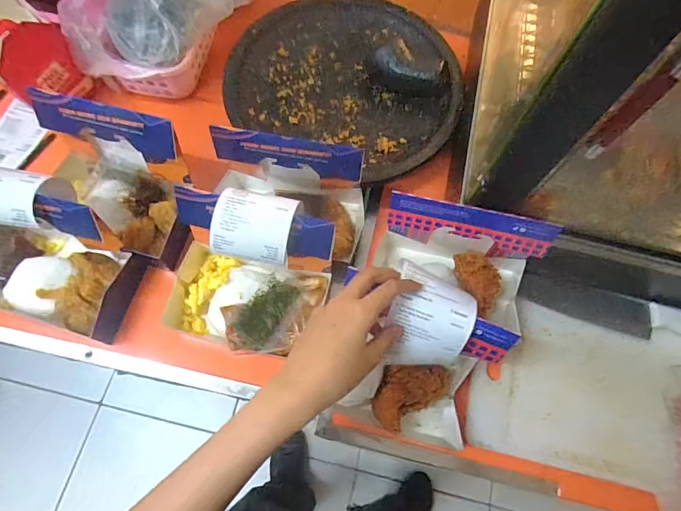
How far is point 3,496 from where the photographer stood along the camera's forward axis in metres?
1.333

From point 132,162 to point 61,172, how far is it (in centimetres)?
8.9

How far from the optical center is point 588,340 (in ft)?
1.850

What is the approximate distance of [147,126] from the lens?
48.8 cm

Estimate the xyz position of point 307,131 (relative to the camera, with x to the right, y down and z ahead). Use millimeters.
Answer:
(-49, -187, 635)

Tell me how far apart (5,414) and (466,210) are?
1.638 meters

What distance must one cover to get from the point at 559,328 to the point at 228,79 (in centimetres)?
59.6

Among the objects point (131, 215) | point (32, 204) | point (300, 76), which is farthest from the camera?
point (300, 76)

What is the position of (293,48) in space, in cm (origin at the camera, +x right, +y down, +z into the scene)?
(-7.7, -33.8, 68.6)

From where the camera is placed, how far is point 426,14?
891mm

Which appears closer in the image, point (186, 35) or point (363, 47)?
point (186, 35)

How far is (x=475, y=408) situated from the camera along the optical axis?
1.734ft

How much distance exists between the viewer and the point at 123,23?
23.17 inches

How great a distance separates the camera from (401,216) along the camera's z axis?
478 millimetres

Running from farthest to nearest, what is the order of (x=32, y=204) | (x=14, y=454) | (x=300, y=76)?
(x=14, y=454), (x=300, y=76), (x=32, y=204)

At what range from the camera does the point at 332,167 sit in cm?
49.7

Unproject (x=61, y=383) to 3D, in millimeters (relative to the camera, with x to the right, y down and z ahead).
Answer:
(-946, 434, 1465)

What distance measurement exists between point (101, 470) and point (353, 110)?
1.346 meters

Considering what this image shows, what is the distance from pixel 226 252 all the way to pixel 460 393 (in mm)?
327

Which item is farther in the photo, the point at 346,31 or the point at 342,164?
the point at 346,31

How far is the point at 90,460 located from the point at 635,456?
1.447 metres

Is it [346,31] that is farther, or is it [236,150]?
[346,31]

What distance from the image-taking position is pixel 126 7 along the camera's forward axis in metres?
0.584
